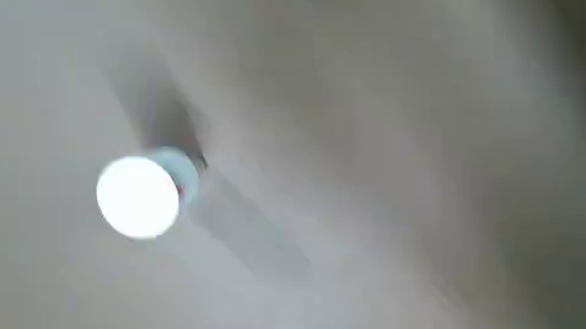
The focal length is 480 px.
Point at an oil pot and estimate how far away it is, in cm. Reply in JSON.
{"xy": [139, 197], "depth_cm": 36.0}
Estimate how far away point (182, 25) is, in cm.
50.2
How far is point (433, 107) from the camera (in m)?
0.56
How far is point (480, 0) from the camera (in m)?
0.54
